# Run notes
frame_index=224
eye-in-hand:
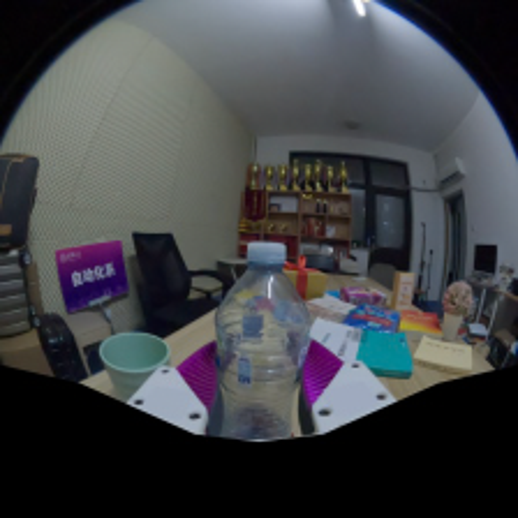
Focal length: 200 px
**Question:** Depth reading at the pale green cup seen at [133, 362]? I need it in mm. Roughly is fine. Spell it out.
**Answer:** one hundred eighty-one millimetres

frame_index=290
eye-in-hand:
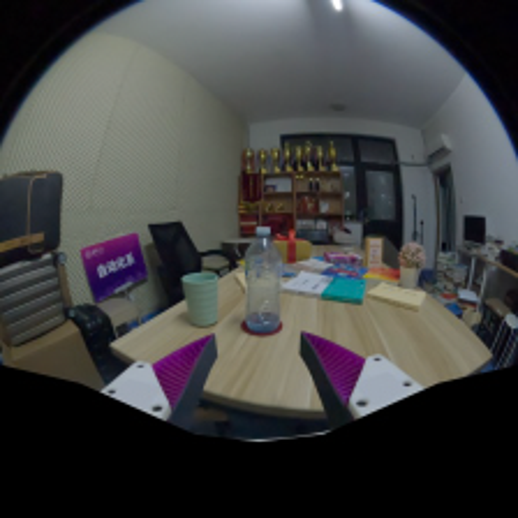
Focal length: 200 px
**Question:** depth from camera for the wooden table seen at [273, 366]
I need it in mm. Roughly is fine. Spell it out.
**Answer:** two hundred ninety-six millimetres

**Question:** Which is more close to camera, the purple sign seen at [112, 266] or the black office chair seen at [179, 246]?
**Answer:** the purple sign

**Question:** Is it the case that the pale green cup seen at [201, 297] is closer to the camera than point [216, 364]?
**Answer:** no

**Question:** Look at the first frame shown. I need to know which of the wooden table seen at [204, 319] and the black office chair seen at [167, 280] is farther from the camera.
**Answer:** the black office chair

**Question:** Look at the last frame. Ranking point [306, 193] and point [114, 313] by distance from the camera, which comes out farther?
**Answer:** point [306, 193]

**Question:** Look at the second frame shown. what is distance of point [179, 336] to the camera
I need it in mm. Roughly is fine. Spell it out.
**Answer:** three hundred seventy-six millimetres

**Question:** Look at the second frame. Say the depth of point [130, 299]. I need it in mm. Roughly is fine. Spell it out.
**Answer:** one thousand five hundred thirty-two millimetres

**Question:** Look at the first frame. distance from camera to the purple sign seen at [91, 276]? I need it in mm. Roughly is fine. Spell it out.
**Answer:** one thousand twenty-one millimetres

